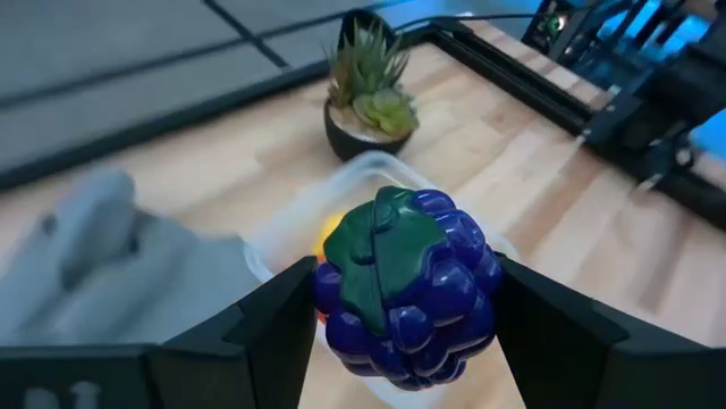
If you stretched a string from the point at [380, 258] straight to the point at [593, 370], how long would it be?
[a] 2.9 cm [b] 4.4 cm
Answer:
b
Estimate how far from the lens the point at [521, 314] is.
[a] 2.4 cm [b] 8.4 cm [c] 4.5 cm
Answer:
b
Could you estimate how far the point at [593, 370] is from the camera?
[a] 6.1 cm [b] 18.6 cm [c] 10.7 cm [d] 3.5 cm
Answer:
a
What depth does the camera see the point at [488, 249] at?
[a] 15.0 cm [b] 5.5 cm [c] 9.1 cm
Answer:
c
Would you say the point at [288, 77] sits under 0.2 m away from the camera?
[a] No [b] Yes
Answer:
a
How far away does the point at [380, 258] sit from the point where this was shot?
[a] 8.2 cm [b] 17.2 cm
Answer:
a
